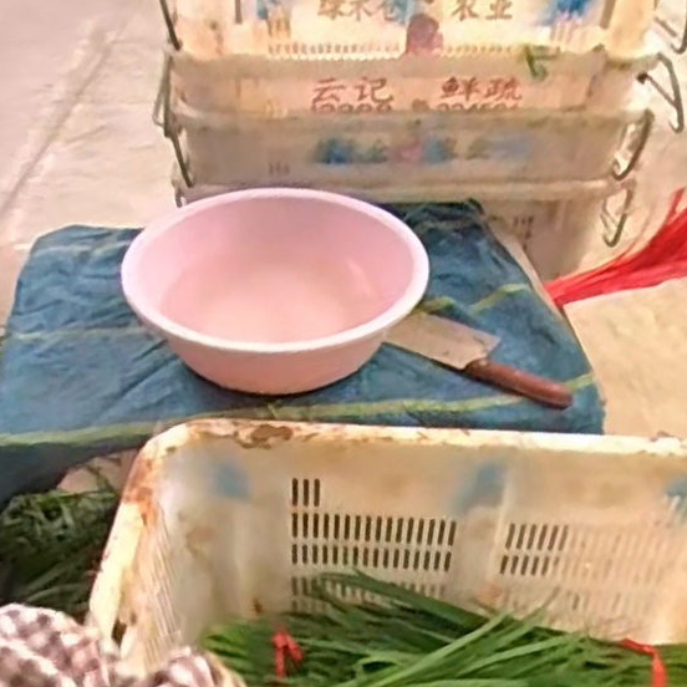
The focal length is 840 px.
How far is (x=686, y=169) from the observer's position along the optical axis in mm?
2141

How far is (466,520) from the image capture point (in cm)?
85.9

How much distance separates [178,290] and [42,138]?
1.26 metres

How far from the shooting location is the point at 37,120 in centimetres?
209.5

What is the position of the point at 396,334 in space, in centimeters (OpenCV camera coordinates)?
(6.5, -1.1, 103.8)

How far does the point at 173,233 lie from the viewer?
100.3cm

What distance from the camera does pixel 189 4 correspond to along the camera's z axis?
1044 mm

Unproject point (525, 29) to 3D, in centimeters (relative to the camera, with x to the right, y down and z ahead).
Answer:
(23.5, -40.5, 111.6)

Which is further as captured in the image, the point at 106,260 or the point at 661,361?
the point at 661,361

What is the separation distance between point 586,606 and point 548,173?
24.29 inches

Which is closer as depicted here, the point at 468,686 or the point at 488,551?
the point at 468,686

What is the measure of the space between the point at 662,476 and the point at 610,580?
0.15 metres

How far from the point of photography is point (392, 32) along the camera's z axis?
1110 mm

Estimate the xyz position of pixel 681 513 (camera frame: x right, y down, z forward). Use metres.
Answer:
(0.333, 0.168, 0.835)

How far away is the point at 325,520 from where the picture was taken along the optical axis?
86.7cm

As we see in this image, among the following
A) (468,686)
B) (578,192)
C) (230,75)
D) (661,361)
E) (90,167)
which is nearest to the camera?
(468,686)

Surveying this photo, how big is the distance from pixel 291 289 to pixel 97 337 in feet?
0.79

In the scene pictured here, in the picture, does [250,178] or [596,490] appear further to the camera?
[250,178]

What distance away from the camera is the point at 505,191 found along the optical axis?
124.7 cm

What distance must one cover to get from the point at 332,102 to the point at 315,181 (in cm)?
11.9

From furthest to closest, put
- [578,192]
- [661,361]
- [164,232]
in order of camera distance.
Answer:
[661,361] > [578,192] > [164,232]

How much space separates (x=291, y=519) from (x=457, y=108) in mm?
623

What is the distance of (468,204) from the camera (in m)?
1.21
